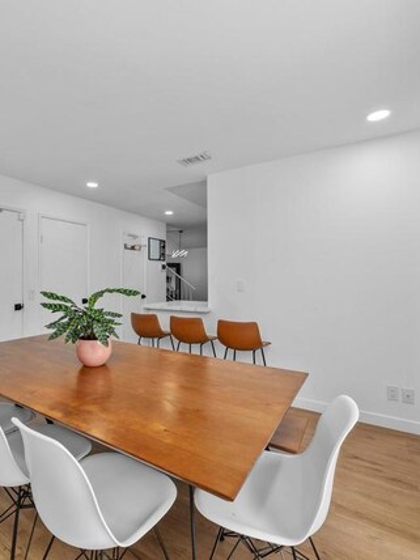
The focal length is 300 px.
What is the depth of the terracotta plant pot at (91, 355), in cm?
178.3
